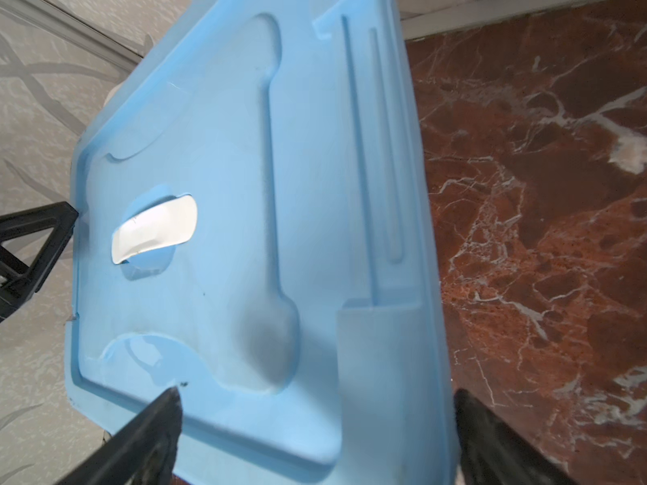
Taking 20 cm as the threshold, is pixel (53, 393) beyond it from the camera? yep
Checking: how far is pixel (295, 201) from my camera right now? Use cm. Maybe 11.0 cm.
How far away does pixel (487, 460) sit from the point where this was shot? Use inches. That's 2.9 in.
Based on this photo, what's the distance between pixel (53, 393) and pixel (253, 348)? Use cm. 73.1 cm
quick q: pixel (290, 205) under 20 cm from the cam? yep
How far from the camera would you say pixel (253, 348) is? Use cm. 11.6 cm, roughly.
